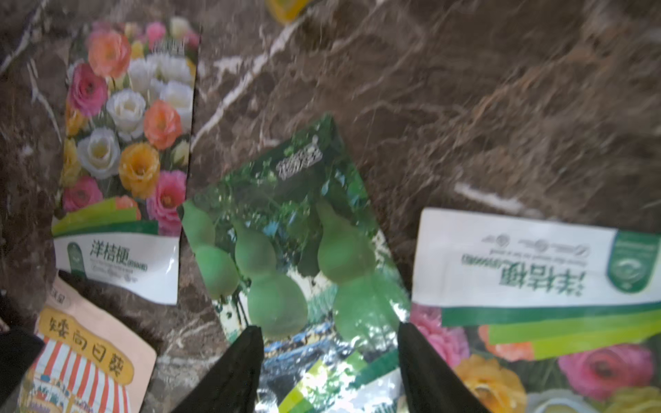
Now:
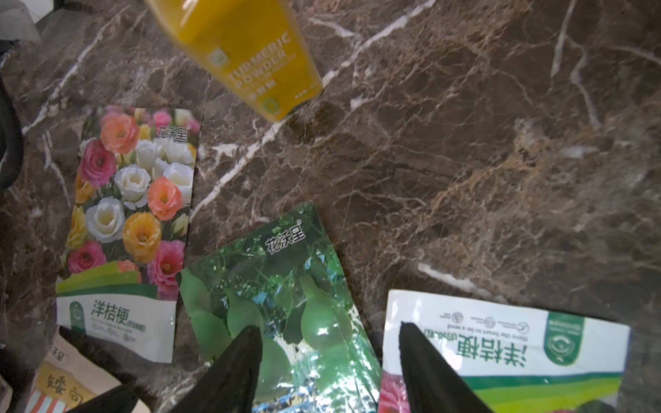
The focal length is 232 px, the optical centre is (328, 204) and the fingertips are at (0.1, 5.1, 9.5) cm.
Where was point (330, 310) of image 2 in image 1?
[351, 239]
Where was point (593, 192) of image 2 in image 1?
out of view
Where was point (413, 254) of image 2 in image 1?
[449, 173]
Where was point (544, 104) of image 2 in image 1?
out of view
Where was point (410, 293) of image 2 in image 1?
[447, 213]
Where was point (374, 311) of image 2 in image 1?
[401, 240]
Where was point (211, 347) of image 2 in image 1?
[218, 285]
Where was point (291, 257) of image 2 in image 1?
[306, 181]
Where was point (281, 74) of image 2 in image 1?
out of view
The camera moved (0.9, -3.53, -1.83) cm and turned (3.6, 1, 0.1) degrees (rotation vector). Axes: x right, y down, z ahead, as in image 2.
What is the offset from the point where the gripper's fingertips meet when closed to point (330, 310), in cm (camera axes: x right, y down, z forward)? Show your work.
Match in image 1: (351, 239)
Lens distortion: small, but non-square pixels can throw off triangulation
Depth by eye ≈ 14.4 cm
Right of the camera ≈ 0.1 cm
Down from the camera ≈ 6.1 cm
Offset = (right, down, depth) - fingertips = (0.1, 6.1, 14.4) - (0.1, 5.1, 9.5) = (0.0, 1.0, 4.9) cm
Would closing now pinch that exact spot? no
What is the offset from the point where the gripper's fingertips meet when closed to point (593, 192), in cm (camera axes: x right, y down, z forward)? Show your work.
Match in image 1: out of view, so can't triangulate
Depth by eye ≈ 12.1 cm
Right of the camera = (x - centre x) * depth / focal length = (593 - 328) * 12.1 / 232 = 13.8 cm
Down from the camera = (y - centre y) * depth / focal length = (192 - 204) * 12.1 / 232 = -0.6 cm
Offset = (right, down, depth) - fingertips = (13.8, -0.6, 12.1) - (0.1, 5.1, 9.5) = (13.7, -5.7, 2.6) cm
Would closing now pinch that exact spot? no
